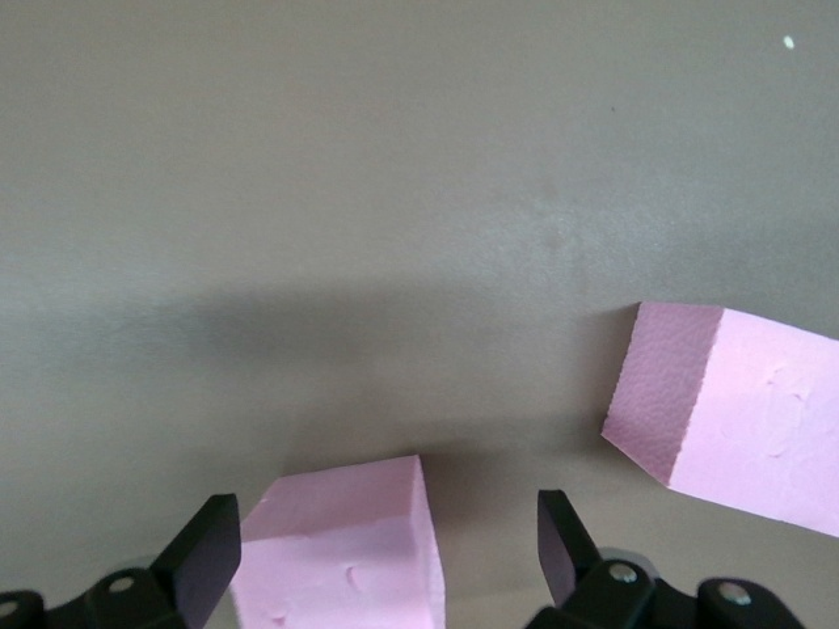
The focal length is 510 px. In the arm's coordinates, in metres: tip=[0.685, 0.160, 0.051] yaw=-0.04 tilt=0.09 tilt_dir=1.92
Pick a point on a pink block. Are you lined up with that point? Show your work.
Pink block: pixel (349, 545)
Where the gripper would land: (394, 479)
Offset right in the picture ≈ -0.013 m
Offset up in the picture ≈ -0.013 m
Picture right, in the arm's axes = (cos(yaw), sin(yaw)) = (cos(-0.04), sin(-0.04)) = (0.999, -0.040)
Picture up, in the arm's axes = (-sin(yaw), cos(yaw)) = (0.040, 0.999)
Move = offset right × picture right + offset up × picture up = -0.013 × (0.999, -0.040) + (-0.013) × (0.040, 0.999) = (-0.014, -0.012) m
New position = tip + move = (0.685, 0.160) + (-0.014, -0.012) = (0.671, 0.148) m
Distance to move = √((-0.014)² + (-0.012)²) = 0.018 m
Lined up (within 0.02 m)? 0.018 < 0.02, so yes
